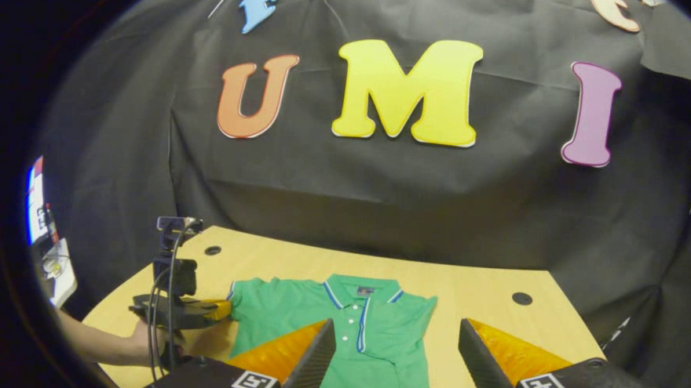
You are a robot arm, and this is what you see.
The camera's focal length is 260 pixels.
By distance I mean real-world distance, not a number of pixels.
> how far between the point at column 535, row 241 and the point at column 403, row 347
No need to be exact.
48 centimetres
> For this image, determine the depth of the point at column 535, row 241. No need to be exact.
52 centimetres
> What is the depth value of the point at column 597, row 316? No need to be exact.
36 centimetres
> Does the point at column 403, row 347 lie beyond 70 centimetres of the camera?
no
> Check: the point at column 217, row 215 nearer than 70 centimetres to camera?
no
